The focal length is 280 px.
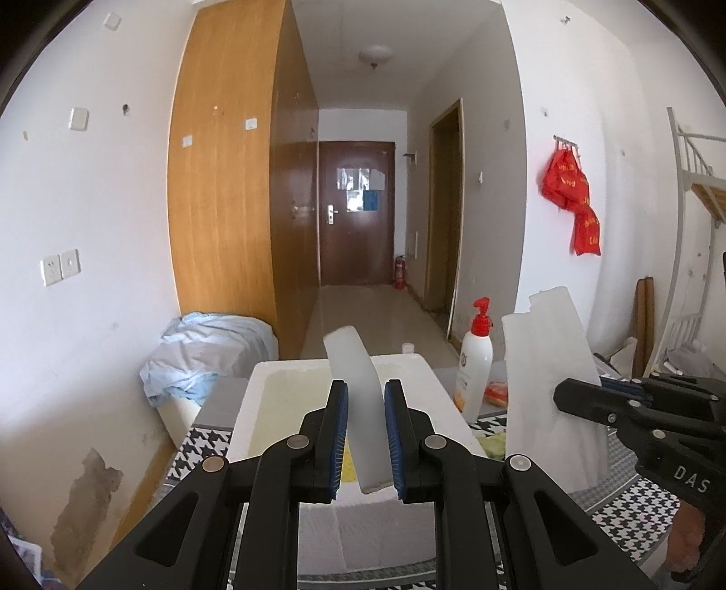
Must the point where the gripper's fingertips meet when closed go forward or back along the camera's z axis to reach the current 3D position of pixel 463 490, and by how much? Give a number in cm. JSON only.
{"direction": "back", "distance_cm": 7.3}

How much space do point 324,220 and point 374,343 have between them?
2.077m

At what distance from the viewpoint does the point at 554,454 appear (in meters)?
0.112

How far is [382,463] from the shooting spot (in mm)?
102

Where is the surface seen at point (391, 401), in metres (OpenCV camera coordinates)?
(0.010, 0.033, 0.103)

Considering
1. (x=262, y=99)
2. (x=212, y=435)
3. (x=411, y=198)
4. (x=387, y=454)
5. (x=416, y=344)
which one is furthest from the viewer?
(x=411, y=198)

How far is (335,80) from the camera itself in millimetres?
2170

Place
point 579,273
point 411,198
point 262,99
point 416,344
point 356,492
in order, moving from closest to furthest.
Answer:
1. point 356,492
2. point 262,99
3. point 579,273
4. point 416,344
5. point 411,198

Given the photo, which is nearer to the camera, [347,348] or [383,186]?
[347,348]

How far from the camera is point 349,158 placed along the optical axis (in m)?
3.306

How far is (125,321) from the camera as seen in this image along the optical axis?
845mm

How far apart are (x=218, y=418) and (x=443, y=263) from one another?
106.03 inches

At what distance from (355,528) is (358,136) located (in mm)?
3981

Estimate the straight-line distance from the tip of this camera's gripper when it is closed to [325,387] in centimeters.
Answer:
15.8

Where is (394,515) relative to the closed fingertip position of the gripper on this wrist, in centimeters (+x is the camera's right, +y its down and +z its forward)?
(1.9, 9.5, 1.6)

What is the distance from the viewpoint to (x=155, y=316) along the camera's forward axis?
1080 millimetres

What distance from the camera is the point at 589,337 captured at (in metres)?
1.494

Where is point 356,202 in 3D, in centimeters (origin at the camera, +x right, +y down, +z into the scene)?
(-11.8, -151.4, 353.7)

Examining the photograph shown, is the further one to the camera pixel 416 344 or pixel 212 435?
pixel 416 344

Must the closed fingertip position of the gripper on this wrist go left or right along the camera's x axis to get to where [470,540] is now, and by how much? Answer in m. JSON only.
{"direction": "right", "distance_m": 0.023}

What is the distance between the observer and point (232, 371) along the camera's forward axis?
0.991 metres

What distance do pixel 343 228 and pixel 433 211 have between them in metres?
1.438

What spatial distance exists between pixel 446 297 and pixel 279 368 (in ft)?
8.825

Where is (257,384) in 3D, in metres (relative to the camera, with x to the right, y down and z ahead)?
(-0.101, 0.065, 0.244)

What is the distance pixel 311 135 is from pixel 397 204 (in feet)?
4.989

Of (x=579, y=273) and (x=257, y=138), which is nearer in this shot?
(x=257, y=138)

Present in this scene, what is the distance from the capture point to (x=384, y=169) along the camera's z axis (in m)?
3.400
